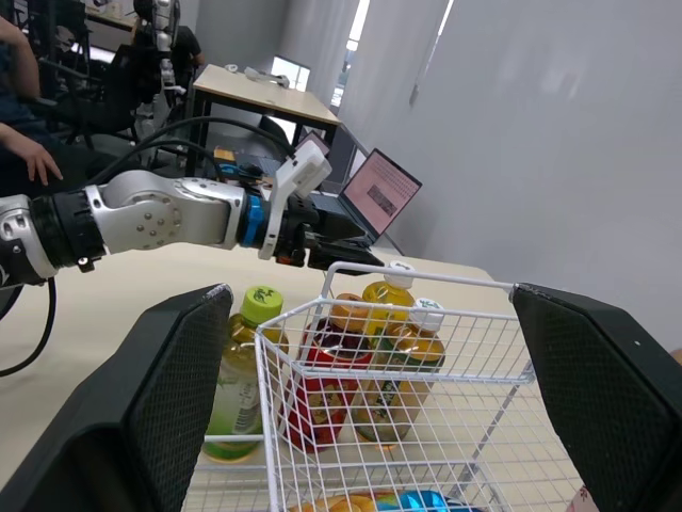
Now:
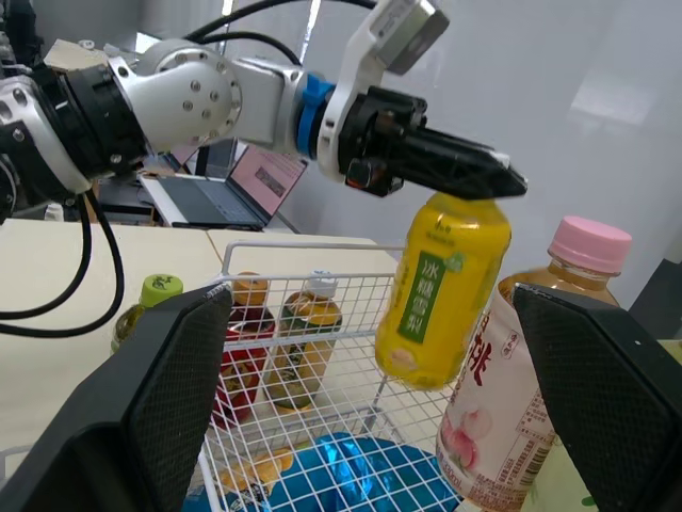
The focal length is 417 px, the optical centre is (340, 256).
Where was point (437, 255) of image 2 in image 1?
hidden
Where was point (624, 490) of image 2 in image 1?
on the gripper
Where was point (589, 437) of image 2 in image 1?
on the gripper
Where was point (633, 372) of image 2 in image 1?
on the gripper
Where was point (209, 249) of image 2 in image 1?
hidden
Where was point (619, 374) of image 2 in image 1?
on the gripper
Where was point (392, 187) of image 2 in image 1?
moved
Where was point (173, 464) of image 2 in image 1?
on the gripper
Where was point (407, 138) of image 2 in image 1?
moved
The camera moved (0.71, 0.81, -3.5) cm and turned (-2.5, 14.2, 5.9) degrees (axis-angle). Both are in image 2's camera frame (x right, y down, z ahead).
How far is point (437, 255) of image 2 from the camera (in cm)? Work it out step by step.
Match in image 1: hidden, so can't triangulate
Depth ≈ 24.6 cm
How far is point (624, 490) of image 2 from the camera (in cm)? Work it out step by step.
Match in image 1: it moves with the camera, so can't triangulate
Depth ≈ 6.5 cm
